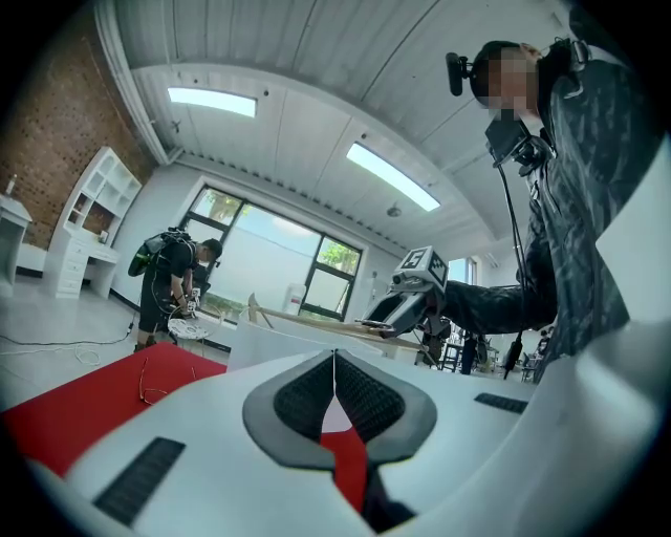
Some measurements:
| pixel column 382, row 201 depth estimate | 8.2 feet |
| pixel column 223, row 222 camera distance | 8.6 feet |
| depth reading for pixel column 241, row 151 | 6.7 feet |
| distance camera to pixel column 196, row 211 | 8.0 feet |
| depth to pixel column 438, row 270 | 0.8 feet |
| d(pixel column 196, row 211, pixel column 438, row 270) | 12.6 feet |
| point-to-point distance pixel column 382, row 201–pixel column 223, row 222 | 9.8 feet |
